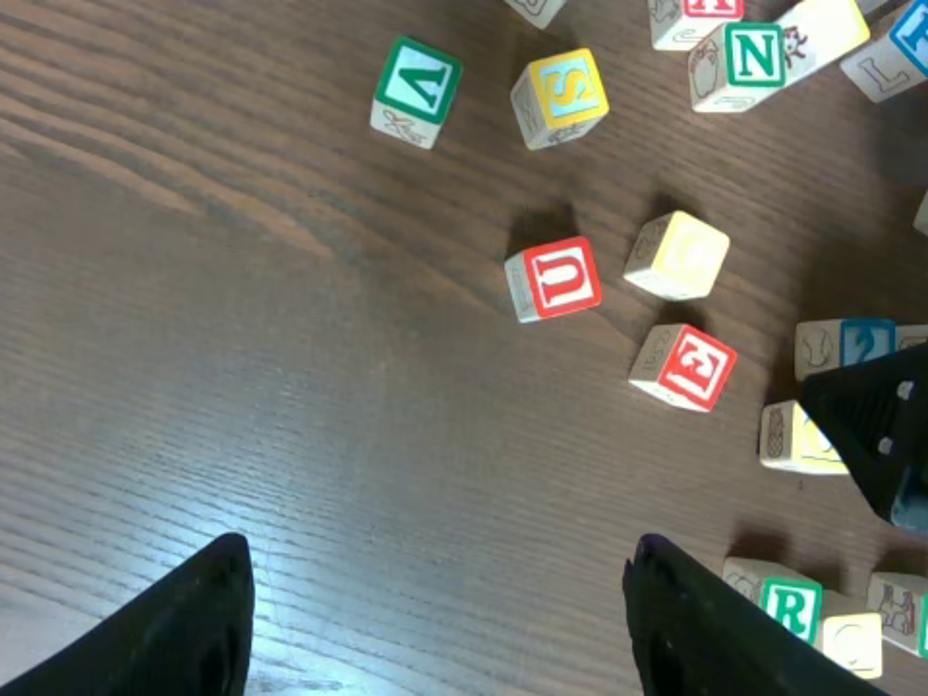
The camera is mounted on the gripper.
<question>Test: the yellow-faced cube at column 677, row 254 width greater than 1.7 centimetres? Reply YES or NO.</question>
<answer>YES</answer>
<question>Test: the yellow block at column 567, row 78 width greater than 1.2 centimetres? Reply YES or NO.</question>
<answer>YES</answer>
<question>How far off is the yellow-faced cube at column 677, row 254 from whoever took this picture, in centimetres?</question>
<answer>It's about 27.4 centimetres away.</answer>
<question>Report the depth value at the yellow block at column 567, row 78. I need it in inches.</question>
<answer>Looks like 10.5 inches.</answer>
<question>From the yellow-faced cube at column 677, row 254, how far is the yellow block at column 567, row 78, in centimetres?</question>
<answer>The distance is about 8.9 centimetres.</answer>
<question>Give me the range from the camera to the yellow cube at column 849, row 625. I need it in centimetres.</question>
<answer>Maybe 28.5 centimetres.</answer>
